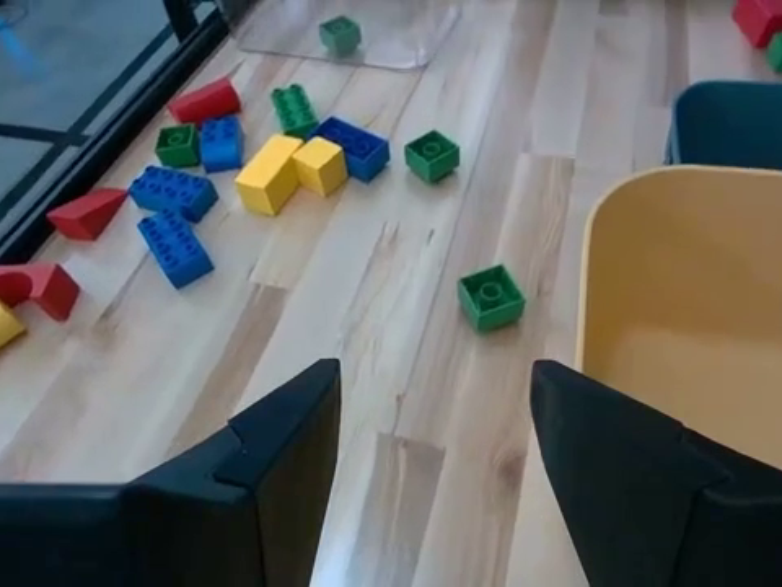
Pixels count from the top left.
Query: If the green block seen at (487, 291) is struck on the side facing toward the blue block seen at (180, 253), which way does it get knocked from the camera's view, left or right?
Result: Right
Query: If the green block seen at (487, 291) is dragged toward the red wedge-like block seen at (82, 217), which side of the green block seen at (487, 291) leads, left or right?
Result: Left
Query: If grasping right here misses the red wedge-like block seen at (82, 217), was the gripper too far to the left or right in the camera view?
Result: Right
